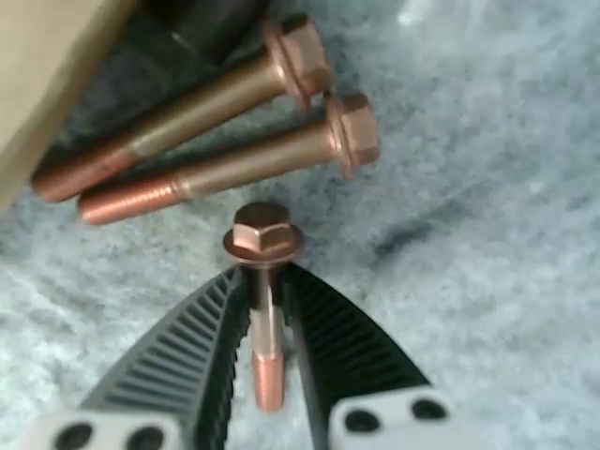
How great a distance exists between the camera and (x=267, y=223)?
0.109m

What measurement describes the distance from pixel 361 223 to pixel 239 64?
52mm

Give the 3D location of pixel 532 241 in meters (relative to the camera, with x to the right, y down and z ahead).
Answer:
(0.062, 0.004, 0.114)

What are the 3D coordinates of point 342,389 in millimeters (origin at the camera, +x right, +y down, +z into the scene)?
(9, 32, 83)

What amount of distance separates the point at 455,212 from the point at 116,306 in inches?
4.17

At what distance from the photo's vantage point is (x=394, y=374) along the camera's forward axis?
0.085 meters

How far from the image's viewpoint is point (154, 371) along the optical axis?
0.287ft

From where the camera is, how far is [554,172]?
105 millimetres

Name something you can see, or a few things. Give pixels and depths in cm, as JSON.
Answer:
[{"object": "copper bolt", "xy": [263, 239], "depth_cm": 10.9}]

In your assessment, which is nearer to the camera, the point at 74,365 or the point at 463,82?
the point at 463,82

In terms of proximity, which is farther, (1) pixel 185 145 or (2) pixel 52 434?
(1) pixel 185 145

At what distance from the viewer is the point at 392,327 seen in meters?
0.130

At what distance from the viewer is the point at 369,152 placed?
9.6 cm

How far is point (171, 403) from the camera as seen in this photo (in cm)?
8.0

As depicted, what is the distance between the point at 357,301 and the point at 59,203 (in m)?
0.091

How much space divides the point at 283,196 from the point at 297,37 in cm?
4.1

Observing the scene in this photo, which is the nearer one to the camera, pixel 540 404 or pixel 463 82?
pixel 463 82

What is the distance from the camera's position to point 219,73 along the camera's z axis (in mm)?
95
